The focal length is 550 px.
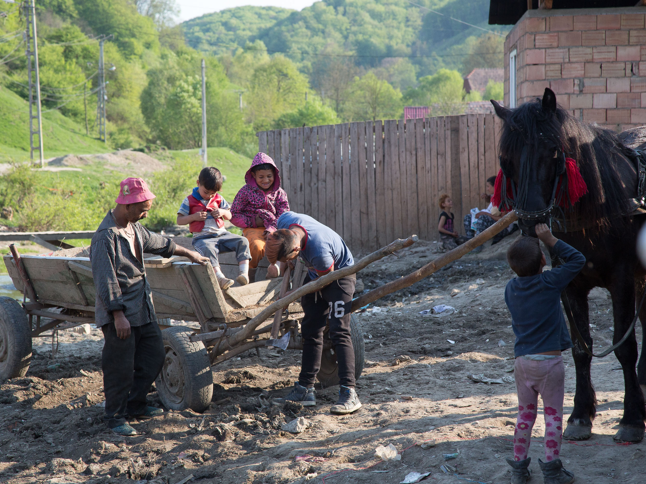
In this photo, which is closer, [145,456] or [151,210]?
[145,456]

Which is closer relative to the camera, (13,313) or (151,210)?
(13,313)

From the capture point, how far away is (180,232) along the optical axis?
15592mm

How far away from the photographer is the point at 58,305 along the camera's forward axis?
5.25m

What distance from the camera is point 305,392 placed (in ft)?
14.1

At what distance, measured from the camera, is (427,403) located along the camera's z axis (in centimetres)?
442

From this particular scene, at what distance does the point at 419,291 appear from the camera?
8826 millimetres

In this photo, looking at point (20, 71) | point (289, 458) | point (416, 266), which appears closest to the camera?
point (289, 458)

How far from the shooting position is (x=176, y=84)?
6124 cm

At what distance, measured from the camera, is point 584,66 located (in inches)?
301

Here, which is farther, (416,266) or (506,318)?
(416,266)

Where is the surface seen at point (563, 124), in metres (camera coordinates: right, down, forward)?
(1.43, -0.70, 3.25)

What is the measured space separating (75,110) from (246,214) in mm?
60434

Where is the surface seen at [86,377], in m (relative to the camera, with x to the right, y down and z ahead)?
(-2.32, 1.33, 5.34)

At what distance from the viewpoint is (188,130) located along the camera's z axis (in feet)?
180

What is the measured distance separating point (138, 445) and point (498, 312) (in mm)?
4800

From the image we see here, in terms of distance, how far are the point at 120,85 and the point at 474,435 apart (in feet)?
243

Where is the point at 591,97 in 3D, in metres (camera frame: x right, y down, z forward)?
(3.78, -2.04, 7.69)

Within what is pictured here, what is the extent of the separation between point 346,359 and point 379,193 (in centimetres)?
756

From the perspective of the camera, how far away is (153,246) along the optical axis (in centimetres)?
449

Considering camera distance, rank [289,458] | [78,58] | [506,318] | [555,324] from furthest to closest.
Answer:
[78,58] → [506,318] → [289,458] → [555,324]

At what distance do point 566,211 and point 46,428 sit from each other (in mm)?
4128

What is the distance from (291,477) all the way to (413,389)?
191 centimetres
